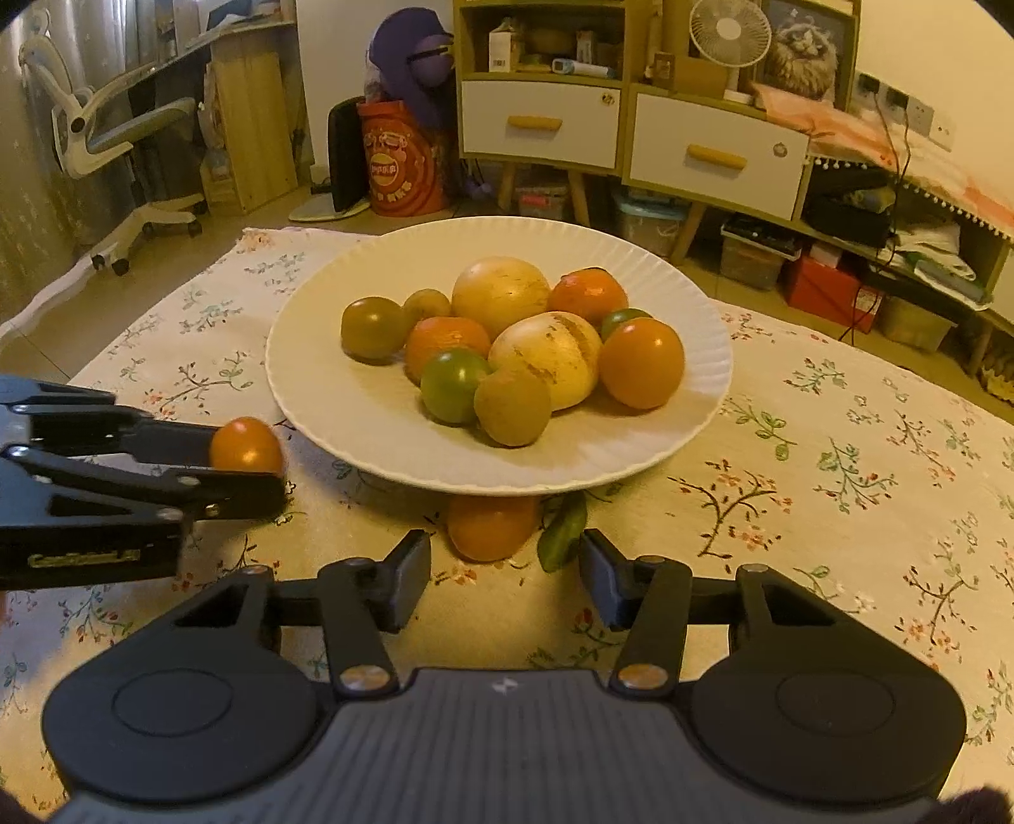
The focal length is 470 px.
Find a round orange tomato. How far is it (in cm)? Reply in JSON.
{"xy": [642, 359], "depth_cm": 16.4}
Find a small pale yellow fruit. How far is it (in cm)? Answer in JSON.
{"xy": [558, 347], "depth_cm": 17.3}
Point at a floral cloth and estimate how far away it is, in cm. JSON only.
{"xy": [840, 470], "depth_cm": 18.2}
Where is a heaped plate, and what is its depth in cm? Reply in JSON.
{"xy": [357, 410], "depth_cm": 17.4}
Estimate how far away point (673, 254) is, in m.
0.98
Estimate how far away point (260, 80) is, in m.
1.14
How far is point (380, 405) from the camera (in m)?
0.18
